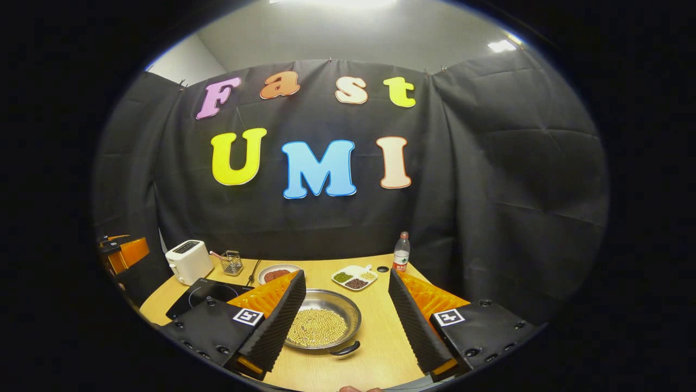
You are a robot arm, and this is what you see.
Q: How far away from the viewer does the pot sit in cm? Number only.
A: 36.4
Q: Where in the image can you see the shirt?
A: shirt not visible
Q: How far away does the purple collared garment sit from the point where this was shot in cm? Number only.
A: not in this picture
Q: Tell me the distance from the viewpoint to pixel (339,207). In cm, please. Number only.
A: 84.7
